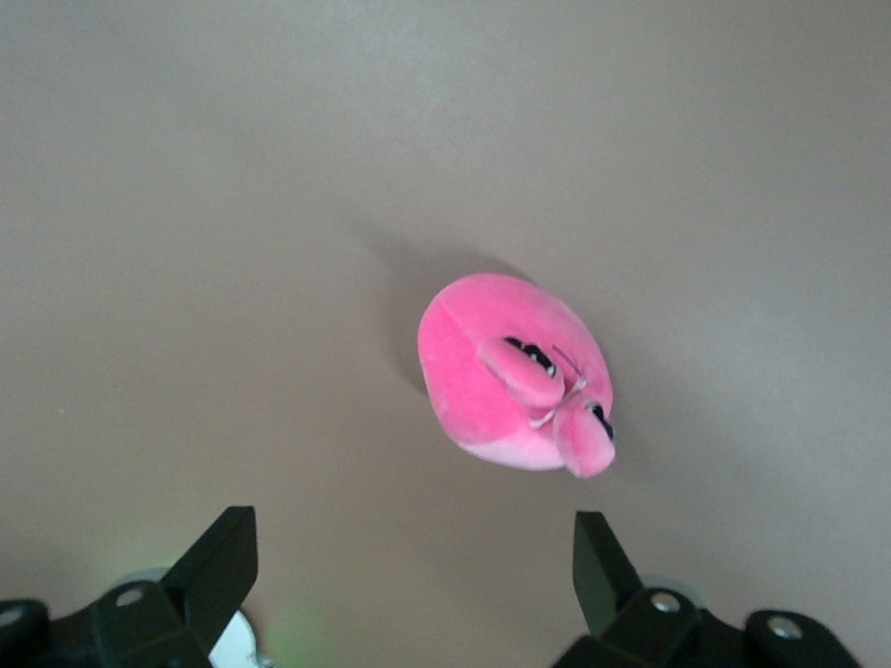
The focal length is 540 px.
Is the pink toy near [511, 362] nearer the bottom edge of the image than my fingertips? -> no
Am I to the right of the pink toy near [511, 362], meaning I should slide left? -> no
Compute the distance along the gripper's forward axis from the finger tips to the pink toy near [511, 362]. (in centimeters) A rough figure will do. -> 18 cm
